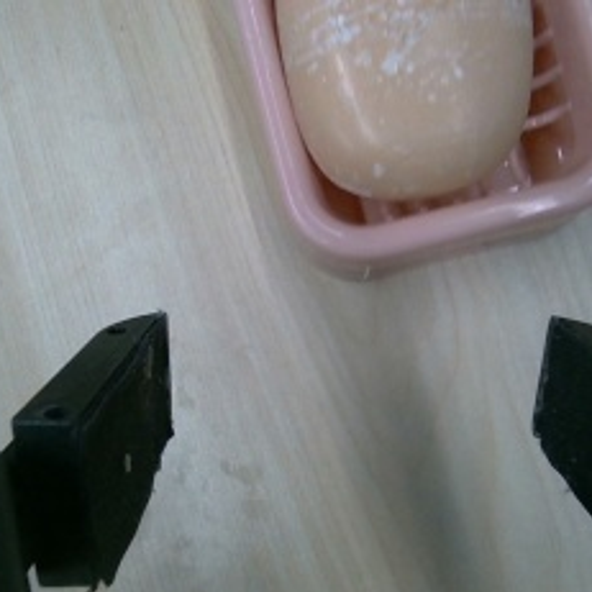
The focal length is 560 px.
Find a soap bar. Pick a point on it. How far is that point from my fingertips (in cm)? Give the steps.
Where the fingertips would meet: at (343, 339), depth ≈ 11.2 cm
Soap bar: at (406, 70), depth ≈ 12.0 cm
Ahead = object depth - fingertip depth = 12.0 - 11.2 = 0.8 cm
Right of the fingertips ≈ 1.4 cm
Down from the fingertips ≈ -5.8 cm
Straight-line distance = √(ahead² + right² + down²) = √(0.8² + 1.4² + (-5.8)²) = 6.0 cm
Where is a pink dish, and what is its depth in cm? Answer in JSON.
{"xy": [365, 237], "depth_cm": 13.0}
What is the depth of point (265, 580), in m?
0.162
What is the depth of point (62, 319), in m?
0.171
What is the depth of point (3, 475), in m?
0.063
